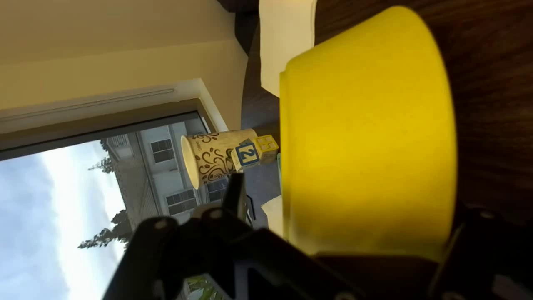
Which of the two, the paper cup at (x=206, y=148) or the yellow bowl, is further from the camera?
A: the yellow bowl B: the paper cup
B
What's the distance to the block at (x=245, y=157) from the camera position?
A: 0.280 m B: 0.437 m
B
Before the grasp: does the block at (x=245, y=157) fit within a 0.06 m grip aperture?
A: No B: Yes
B
